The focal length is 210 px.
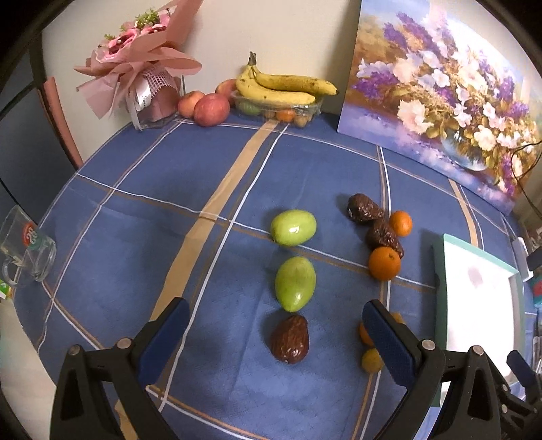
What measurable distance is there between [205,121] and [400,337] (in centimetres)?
42.8

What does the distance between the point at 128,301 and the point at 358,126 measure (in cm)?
47.4

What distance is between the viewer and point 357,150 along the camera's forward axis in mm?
340

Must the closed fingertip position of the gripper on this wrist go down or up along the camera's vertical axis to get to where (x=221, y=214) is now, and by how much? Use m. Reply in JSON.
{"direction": "up", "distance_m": 0.063}

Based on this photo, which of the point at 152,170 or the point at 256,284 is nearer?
the point at 256,284

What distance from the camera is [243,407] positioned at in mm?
140

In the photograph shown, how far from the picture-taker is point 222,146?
323 mm

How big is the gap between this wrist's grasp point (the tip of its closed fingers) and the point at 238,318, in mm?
77

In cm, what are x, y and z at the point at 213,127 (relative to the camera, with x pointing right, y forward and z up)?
(-12.1, 36.2, 22.2)

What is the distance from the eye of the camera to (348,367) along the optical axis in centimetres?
16.3

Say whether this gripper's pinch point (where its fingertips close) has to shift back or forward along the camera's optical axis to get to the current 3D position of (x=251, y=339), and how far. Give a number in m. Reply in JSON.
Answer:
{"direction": "forward", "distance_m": 0.045}

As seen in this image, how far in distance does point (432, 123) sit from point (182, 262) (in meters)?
0.500

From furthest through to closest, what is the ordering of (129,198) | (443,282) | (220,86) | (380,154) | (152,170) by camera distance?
(220,86) → (380,154) → (152,170) → (129,198) → (443,282)

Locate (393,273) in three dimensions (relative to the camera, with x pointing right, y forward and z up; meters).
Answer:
(0.128, 0.194, -0.039)

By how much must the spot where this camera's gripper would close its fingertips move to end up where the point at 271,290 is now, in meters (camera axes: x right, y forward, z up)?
(-0.003, 0.071, -0.018)

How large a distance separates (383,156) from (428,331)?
315 millimetres

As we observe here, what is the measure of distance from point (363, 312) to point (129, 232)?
0.900 ft

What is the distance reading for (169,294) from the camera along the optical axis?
0.627 ft

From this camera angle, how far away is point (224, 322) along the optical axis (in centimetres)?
18.2

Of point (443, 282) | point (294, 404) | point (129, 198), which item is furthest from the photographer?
point (129, 198)

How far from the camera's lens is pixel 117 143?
1.134 feet

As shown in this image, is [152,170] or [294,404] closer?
[294,404]

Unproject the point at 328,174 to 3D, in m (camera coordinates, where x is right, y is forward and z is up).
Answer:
(0.082, 0.296, 0.096)

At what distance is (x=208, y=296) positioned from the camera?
19.4 cm

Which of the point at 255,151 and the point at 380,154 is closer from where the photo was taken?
the point at 255,151

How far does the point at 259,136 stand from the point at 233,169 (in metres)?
0.103

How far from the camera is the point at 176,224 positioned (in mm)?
235
